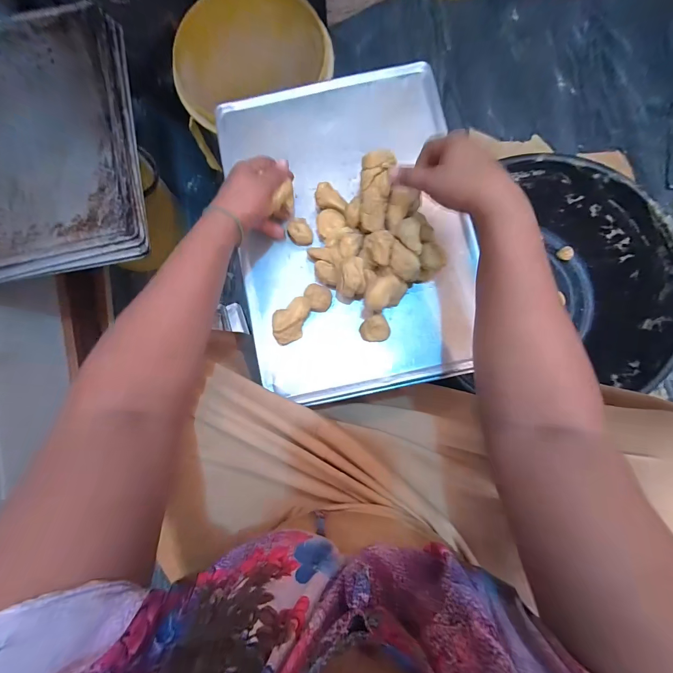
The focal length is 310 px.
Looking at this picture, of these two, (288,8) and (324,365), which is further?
(288,8)

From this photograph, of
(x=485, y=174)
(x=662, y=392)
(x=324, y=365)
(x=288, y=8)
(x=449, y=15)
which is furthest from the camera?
(x=449, y=15)

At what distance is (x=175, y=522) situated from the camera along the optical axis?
1.103 feet

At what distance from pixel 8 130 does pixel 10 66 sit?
0.366 feet

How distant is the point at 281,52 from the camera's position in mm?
578

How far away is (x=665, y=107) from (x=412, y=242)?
1036mm

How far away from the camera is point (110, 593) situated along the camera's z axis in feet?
0.529

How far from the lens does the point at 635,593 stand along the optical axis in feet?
0.567

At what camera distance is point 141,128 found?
0.720m

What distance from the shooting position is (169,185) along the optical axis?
0.799m

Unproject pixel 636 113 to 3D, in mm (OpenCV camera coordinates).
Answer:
(800, -595, 826)

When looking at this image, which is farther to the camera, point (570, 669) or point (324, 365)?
point (324, 365)

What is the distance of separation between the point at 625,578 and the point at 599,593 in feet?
0.058

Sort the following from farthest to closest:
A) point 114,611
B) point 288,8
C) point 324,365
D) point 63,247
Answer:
point 288,8
point 63,247
point 324,365
point 114,611

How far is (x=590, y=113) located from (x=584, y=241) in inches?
15.00

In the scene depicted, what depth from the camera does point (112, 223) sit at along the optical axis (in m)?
0.501

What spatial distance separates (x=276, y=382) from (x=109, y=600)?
27.5 cm

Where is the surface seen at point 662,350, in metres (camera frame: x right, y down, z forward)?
(0.685, 0.029, 0.651)

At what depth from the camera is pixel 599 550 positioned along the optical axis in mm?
192

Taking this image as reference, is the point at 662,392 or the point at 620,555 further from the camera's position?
the point at 662,392

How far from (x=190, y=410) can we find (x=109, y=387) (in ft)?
0.283

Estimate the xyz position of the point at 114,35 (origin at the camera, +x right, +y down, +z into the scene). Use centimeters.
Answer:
(-38.1, -51.6, 53.1)

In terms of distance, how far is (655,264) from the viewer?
26.34 inches
